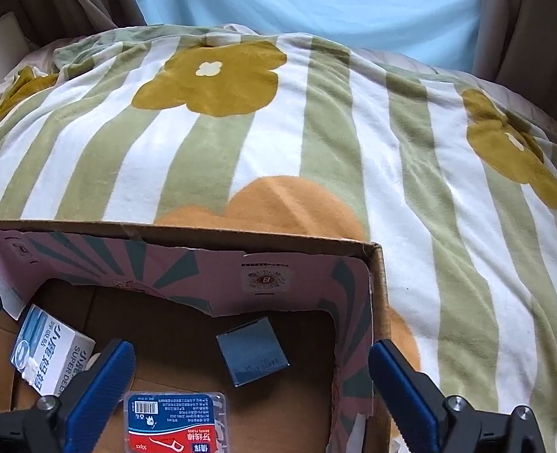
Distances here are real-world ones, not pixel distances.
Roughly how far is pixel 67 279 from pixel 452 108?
1.976ft

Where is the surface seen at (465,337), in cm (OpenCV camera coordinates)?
(17.0, 9.0, 19.8)

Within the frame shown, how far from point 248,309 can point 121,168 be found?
22.7 cm

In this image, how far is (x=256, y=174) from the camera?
0.287 m

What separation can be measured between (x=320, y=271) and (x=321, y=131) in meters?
0.239

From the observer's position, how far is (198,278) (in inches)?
6.71

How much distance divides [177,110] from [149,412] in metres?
0.370

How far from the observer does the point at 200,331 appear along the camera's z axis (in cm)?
20.7

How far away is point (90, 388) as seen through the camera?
0.209ft

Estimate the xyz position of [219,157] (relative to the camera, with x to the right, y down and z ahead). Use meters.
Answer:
(-0.063, -0.077, 0.302)

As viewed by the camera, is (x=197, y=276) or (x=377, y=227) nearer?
(x=197, y=276)

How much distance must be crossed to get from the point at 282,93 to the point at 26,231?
0.366 metres

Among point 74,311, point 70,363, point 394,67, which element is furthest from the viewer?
point 394,67

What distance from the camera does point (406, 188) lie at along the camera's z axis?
12.52 inches

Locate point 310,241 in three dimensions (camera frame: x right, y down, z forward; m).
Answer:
(0.016, 0.007, 0.146)

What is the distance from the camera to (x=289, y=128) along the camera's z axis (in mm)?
347

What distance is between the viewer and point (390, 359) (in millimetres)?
91

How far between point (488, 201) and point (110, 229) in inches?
16.25

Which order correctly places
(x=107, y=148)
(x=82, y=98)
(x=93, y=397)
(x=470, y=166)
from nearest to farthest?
(x=93, y=397)
(x=107, y=148)
(x=470, y=166)
(x=82, y=98)

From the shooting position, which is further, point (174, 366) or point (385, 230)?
point (385, 230)

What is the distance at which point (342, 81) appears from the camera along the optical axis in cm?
42.9

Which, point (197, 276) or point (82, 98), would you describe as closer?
point (197, 276)

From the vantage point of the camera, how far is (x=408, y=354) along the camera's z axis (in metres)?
0.197
